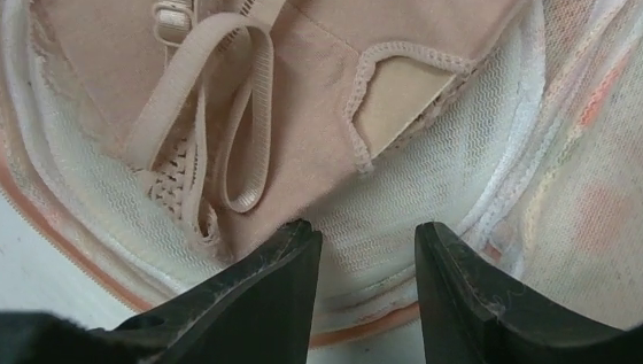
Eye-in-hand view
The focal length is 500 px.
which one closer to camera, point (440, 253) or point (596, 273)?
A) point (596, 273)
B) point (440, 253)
B) point (440, 253)
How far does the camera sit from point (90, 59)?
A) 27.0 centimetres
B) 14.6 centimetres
B) 14.6 centimetres
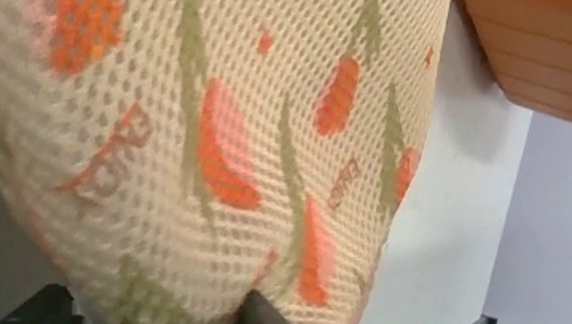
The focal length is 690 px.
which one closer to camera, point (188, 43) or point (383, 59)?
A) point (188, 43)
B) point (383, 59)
A) point (188, 43)
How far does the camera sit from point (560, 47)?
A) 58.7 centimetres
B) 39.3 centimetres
B) 39.3 centimetres
